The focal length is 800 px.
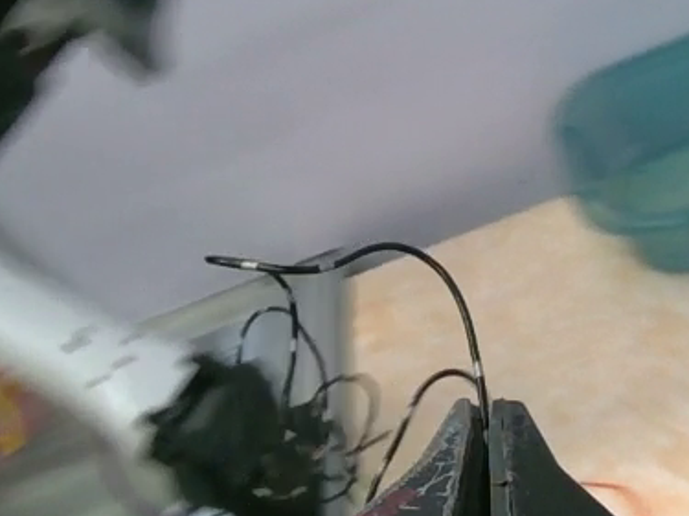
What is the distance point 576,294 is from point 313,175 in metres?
0.299

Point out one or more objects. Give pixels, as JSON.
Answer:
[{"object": "thin black cable", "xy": [379, 246]}]

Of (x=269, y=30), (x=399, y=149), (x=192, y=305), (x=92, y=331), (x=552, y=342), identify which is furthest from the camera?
(x=192, y=305)

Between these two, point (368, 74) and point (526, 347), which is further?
point (368, 74)

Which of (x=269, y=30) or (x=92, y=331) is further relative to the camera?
(x=269, y=30)

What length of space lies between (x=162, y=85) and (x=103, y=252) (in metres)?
0.204

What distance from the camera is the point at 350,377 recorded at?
0.708 metres

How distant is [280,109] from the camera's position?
77.2cm

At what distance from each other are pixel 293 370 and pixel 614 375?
1.008ft

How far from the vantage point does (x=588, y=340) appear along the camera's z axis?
60.2cm

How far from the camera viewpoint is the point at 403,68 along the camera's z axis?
2.435 ft

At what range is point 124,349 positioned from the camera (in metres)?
0.541

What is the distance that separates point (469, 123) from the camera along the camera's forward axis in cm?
77.2

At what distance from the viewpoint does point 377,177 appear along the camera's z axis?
813 mm

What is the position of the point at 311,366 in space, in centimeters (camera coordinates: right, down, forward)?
(-2.8, 9.9, 74.2)

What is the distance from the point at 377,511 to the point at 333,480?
0.555 metres

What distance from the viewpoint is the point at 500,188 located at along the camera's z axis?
0.813m

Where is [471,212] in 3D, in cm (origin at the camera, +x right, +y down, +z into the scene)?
(13.3, -4.8, 83.1)
